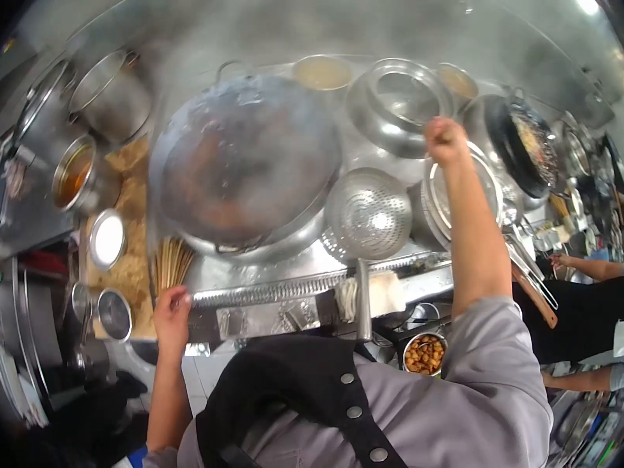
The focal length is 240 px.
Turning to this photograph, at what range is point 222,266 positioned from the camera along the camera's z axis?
624 millimetres

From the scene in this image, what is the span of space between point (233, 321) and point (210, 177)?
35.1 centimetres

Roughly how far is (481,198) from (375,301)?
1.101 feet

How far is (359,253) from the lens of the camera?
0.628 metres

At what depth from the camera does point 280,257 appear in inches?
24.45

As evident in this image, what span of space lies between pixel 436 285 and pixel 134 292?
858 mm

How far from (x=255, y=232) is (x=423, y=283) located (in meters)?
0.457

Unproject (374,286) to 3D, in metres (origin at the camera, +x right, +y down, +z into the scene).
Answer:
(0.148, 0.125, 0.547)

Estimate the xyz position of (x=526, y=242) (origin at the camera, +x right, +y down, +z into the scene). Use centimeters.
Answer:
(70.7, 3.3, 55.9)

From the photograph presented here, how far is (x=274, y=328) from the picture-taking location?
21.38 inches

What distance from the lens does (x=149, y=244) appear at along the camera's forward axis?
0.567 metres

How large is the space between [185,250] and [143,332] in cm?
27.9

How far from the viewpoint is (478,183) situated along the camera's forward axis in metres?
0.336

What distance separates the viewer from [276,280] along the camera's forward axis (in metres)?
0.627

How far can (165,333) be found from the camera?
1.056 feet

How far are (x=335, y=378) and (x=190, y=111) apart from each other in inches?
25.63

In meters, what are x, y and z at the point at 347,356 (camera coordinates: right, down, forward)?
(0.044, 0.161, 0.283)

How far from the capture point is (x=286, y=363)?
0.897 feet
